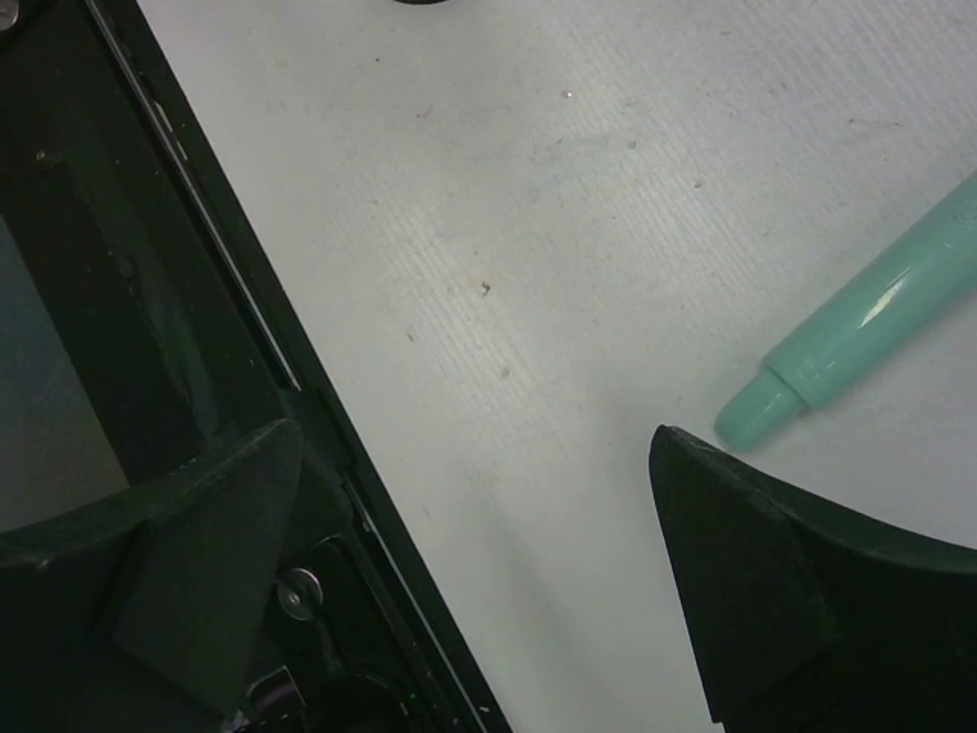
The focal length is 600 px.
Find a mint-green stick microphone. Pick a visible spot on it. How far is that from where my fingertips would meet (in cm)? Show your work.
Where the fingertips would meet: pixel (473, 440), depth ≈ 14.9 cm
Mint-green stick microphone: pixel (924, 274), depth ≈ 22.9 cm
Forward = object depth − fingertip depth = 22.9 − 14.9 = 8.0 cm
Right of the fingertips ≈ 17.2 cm
Down from the fingertips ≈ -5.3 cm
Distance = √(forward² + right² + down²) = √(8.0² + 17.2² + (-5.3)²) = 19.7 cm
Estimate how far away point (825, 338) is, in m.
0.243
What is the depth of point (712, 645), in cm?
11.0
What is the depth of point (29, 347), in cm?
41.9
